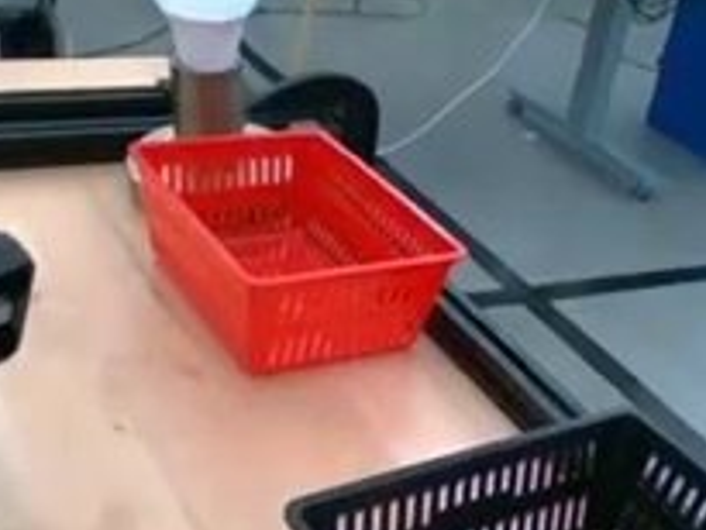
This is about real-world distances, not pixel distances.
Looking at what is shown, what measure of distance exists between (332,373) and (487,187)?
2394 millimetres

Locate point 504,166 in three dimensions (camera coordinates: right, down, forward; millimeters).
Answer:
(402, -250, 3004)

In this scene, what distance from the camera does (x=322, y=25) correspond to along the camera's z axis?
12.722 feet

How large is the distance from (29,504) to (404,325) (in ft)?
0.642

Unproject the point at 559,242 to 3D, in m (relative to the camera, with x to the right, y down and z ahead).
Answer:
(0.484, -0.046, 2.635)

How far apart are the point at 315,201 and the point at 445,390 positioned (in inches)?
6.06

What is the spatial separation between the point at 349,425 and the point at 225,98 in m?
0.232

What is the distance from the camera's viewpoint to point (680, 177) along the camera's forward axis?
3094mm

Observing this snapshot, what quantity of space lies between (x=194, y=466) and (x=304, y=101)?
339 mm

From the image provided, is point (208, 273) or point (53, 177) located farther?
point (53, 177)

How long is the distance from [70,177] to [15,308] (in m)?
0.291

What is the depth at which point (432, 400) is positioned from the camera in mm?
503

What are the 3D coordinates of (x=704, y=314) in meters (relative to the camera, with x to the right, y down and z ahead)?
(0.759, 0.112, 2.411)

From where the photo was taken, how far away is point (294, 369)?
0.511 m

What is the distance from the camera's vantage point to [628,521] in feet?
1.360

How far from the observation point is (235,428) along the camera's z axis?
0.466 meters

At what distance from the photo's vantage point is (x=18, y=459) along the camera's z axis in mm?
429

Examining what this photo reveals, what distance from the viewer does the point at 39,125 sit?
68.2 centimetres

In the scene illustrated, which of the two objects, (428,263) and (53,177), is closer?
(428,263)

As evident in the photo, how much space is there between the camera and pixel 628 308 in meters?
2.383
